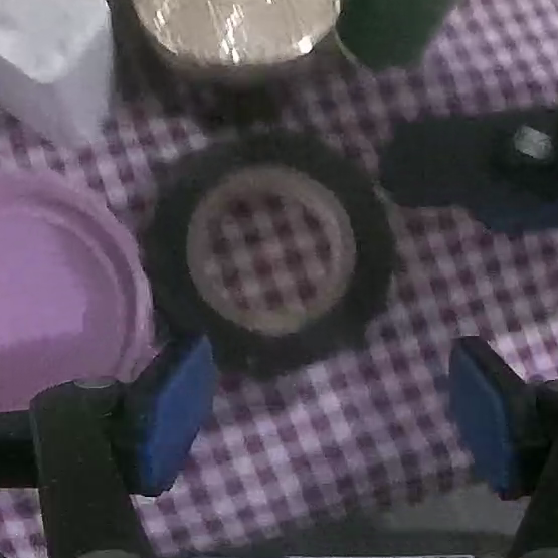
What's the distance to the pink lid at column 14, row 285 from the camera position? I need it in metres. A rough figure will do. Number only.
0.19
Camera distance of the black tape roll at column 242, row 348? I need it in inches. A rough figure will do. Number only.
7
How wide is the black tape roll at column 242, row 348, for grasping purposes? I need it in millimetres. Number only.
65
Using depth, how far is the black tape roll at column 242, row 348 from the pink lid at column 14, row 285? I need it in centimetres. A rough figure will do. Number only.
6
